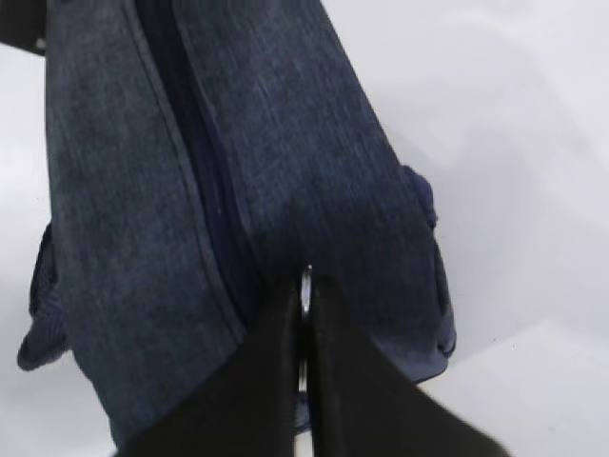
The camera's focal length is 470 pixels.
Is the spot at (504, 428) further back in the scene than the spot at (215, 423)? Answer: yes
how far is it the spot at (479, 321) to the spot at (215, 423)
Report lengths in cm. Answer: roughly 27.1 cm
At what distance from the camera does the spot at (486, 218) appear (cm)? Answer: roughly 32.5 cm
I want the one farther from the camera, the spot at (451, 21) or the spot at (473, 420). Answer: the spot at (451, 21)
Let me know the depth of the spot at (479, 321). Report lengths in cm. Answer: roughly 30.1 cm
